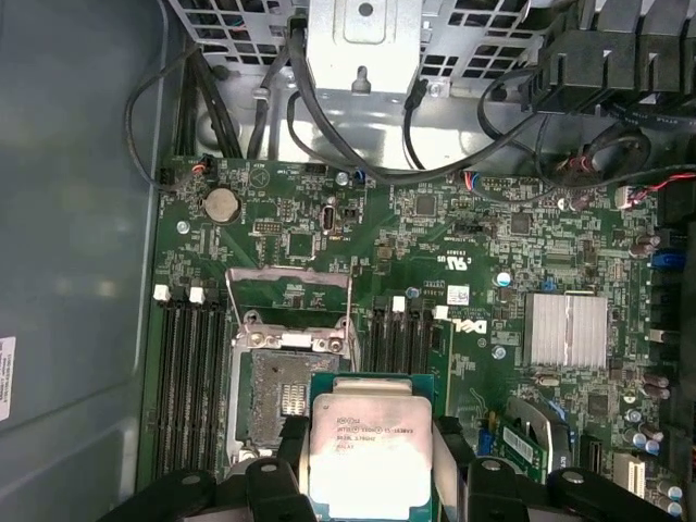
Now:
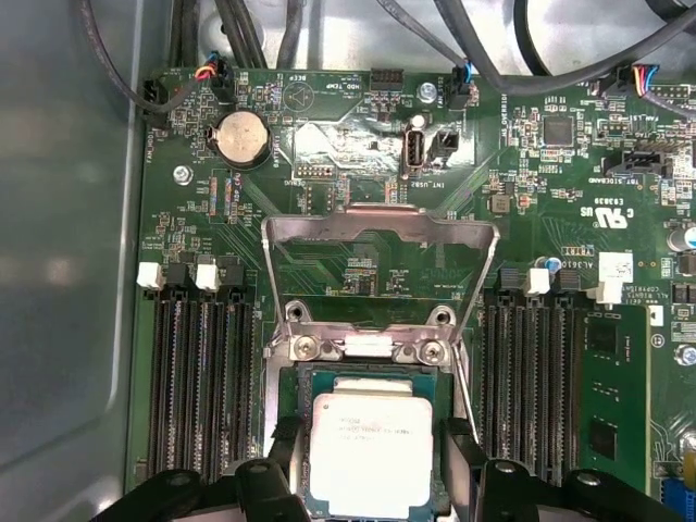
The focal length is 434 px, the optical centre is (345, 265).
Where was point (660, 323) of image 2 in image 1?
[484, 331]
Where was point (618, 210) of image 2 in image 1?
[461, 258]
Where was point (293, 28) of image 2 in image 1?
[259, 127]
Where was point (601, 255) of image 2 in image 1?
[449, 287]
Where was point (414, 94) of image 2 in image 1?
[334, 178]
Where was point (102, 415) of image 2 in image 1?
[129, 378]
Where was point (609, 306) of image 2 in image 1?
[439, 320]
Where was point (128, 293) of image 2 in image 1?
[146, 301]
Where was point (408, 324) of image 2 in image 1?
[321, 327]
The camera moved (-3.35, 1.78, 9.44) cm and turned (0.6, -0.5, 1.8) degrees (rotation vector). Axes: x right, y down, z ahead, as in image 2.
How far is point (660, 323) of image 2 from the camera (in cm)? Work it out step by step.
Match in image 1: (484, 331)
Lens distortion: small
Without the rotation = (484, 331) rotated by (-0.6, 0.5, -1.8) degrees = (491, 331)
Disparity in x = 491 − 660 = -169 px
Pixels from centre = 491 − 345 = 146 px
Depth = (focal length × move right − pixels from centre × move ahead) / disparity = (434 × (-3.35) − 146 × 9.44) / (-169) = (-1453.9 − 1378.24) / (-169) = -2832.14 / (-169) = 16.8 cm
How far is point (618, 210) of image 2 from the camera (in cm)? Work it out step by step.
Match in image 1: (461, 258)
Lens distortion: small
Without the rotation = (461, 258) rotated by (-0.6, 0.5, -1.8) degrees = (465, 259)
Disparity in x = 465 − 618 = -153 px
Pixels from centre = 465 − 345 = 120 px
Depth = (focal length × move right − pixels from centre × move ahead) / disparity = (434 × (-3.35) − 120 × 9.44) / (-153) = (-1453.9 − 1132.8) / (-153) = -2586.7 / (-153) = 16.9 cm
